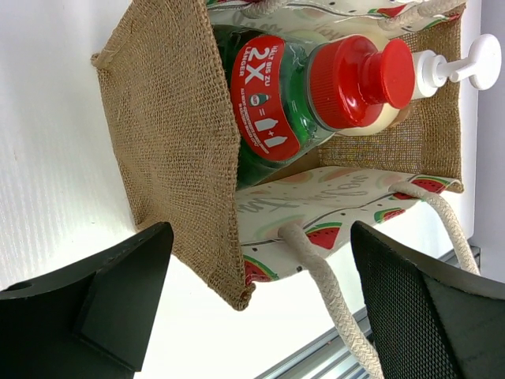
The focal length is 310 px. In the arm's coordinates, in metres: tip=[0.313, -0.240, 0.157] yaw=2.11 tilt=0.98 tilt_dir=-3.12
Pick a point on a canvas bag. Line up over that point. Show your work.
Canvas bag: pixel (176, 138)
Where the gripper would land: (162, 204)
Error right in the picture ≈ -0.028 m (measured in the arm's xy plane; from this camera angle, the point appears right of the landing spot)
Error up in the picture ≈ 0.045 m
Picture right, in the arm's axes = (cos(yaw), sin(yaw)) = (cos(2.11), sin(2.11)) = (-0.513, 0.858)
Picture up, in the arm's axes = (-sin(yaw), cos(yaw)) = (-0.858, -0.513)
Move = error right × picture right + error up × picture up = -0.028 × (-0.513, 0.858) + 0.045 × (-0.858, -0.513) = (-0.024, -0.047) m
Target = tip + move = (0.313, -0.240) + (-0.024, -0.047) = (0.289, -0.287) m
Length of the move = √((-0.024)² + (-0.047)²) = 0.053 m
Lined up already (within 0.02 m)? 0.053 ≥ 0.02, so no
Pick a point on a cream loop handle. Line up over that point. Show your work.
Cream loop handle: pixel (292, 233)
Where the gripper would land: (162, 204)
Error right in the picture ≈ 0.023 m
Error up in the picture ≈ -0.004 m
Picture right, in the arm's axes = (cos(yaw), sin(yaw)) = (cos(2.11), sin(2.11)) = (-0.513, 0.858)
Picture up, in the arm's axes = (-sin(yaw), cos(yaw)) = (-0.858, -0.513)
Move = error right × picture right + error up × picture up = 0.023 × (-0.513, 0.858) + (-0.004) × (-0.858, -0.513) = (-0.008, 0.022) m
Target = tip + move = (0.313, -0.240) + (-0.008, 0.022) = (0.305, -0.218) m
Length of the move = √((-0.008)² + 0.022²) = 0.023 m
Lined up already (within 0.02 m)? 0.023 ≥ 0.02, so no
